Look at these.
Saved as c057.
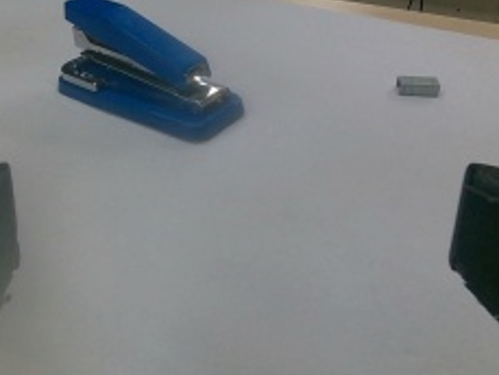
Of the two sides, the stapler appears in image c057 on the left.
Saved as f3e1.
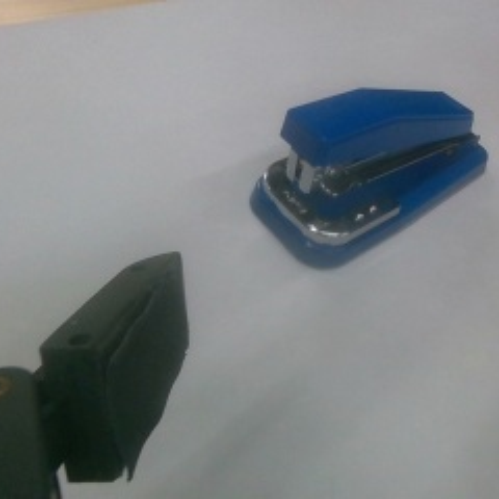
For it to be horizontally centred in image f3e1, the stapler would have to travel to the left.
